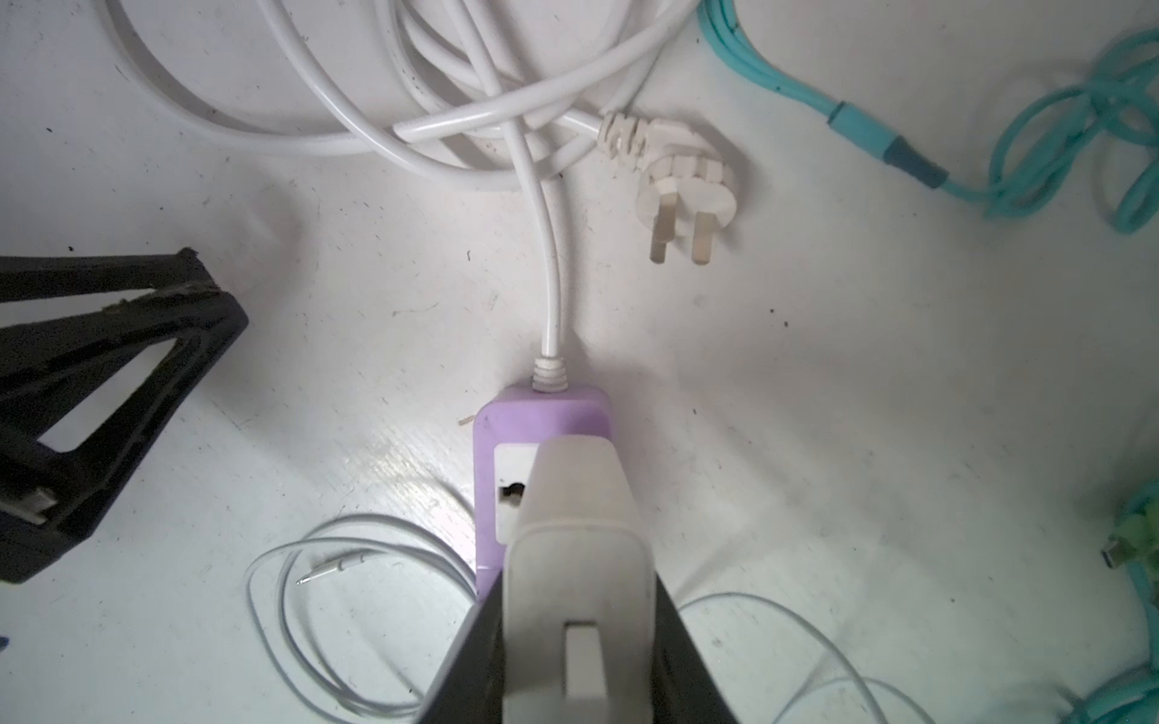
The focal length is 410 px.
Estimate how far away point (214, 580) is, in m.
0.182
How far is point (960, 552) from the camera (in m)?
0.165
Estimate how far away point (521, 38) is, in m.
0.159
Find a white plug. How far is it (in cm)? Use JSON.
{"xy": [686, 202], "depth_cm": 14.4}
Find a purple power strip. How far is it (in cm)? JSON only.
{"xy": [525, 415], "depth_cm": 13.9}
